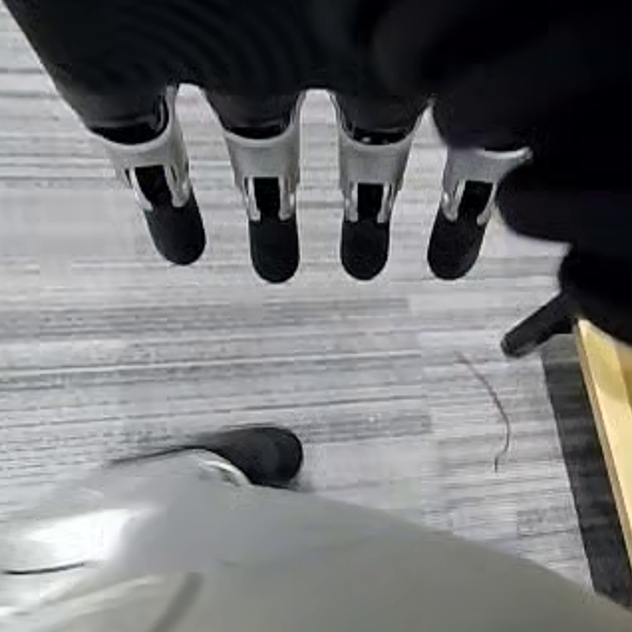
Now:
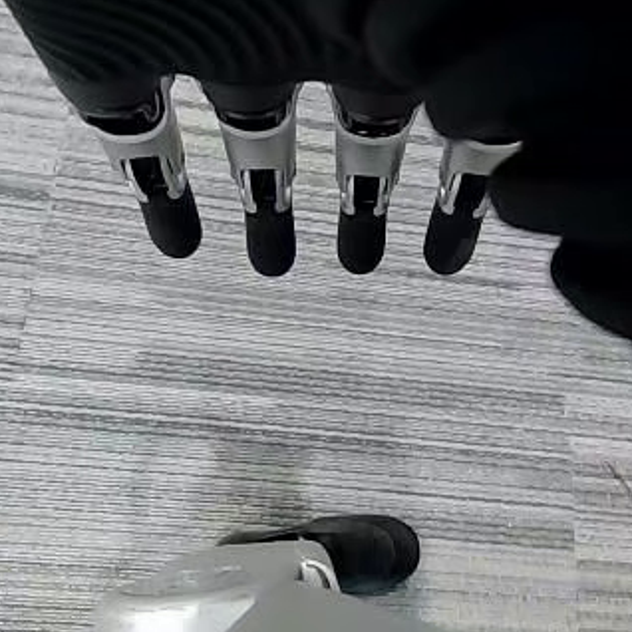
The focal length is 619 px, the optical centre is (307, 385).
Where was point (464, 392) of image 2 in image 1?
[314, 308]
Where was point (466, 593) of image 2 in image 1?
[338, 486]
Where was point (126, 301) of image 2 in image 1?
out of view
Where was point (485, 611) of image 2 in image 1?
[357, 501]
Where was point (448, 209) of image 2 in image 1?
on the gripper
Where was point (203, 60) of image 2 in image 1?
on the gripper
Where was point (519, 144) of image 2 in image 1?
on the gripper
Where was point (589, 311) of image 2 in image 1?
on the gripper
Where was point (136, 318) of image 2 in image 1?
out of view
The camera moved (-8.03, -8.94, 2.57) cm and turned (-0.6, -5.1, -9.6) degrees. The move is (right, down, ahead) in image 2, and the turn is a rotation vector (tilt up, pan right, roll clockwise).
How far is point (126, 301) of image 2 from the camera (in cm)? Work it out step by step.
Match in image 1: out of view, so can't triangulate
Depth by eye ≈ 59.7 cm
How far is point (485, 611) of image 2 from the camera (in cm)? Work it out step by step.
Match in image 1: (357, 501)
Lens distortion: small
With the camera's turn undone = (357, 501) rotated by (0.6, 5.1, 9.6) degrees = (393, 507)
Shift in y = 507 − 611 = -104 px
Pixels from centre = 507 − 385 = 122 px
Depth = (focal length × move down − pixels from centre × move ahead) / shift = (619 × (-8.94) − 122 × 2.57) / (-104) = (-5533.86 − 313.54) / (-104) = -5847.4 / (-104) = 56.2 cm
